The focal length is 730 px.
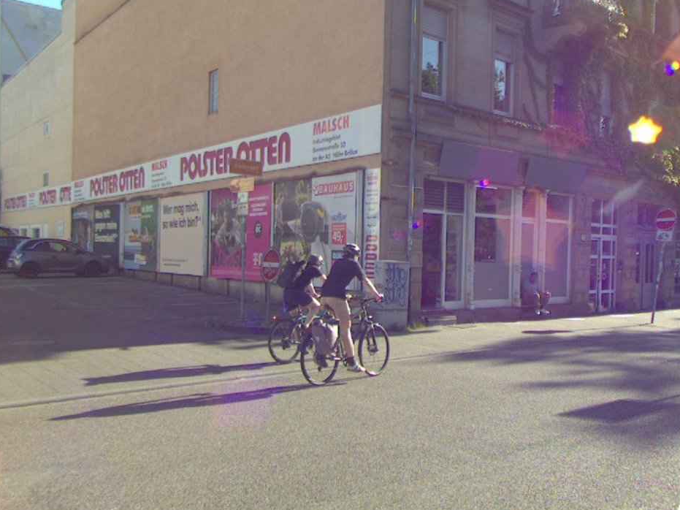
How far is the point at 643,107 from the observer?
22.8 metres

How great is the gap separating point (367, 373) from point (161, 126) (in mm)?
18091

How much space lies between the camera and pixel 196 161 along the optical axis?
912 inches

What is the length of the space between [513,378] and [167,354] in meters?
5.11

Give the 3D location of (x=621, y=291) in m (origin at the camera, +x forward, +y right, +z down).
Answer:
(22.75, 8.80, 1.12)

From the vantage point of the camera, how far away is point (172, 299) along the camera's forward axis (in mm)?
19511

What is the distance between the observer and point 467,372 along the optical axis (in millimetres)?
10219

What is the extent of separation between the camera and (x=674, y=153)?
2403 centimetres

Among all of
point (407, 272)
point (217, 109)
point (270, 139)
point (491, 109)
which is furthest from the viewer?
point (217, 109)

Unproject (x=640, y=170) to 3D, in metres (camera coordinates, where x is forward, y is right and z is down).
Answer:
(22.46, 9.27, -2.50)

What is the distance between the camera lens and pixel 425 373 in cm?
1009

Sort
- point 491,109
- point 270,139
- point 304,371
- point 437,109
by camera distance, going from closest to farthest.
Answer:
point 304,371 → point 437,109 → point 491,109 → point 270,139

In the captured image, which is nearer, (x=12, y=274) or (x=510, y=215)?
(x=510, y=215)

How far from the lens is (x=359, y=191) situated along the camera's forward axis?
1581cm

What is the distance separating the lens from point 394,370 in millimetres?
10331

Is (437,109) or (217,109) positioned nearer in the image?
(437,109)

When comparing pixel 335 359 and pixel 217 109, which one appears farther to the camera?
pixel 217 109

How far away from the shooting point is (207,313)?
54.6 feet

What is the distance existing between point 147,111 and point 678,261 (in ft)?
64.2

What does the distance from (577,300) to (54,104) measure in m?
30.5

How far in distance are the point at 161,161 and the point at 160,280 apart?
4.07m

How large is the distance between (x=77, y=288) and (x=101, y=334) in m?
9.83

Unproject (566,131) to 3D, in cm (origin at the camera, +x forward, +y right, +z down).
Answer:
(1971, 613, -322)
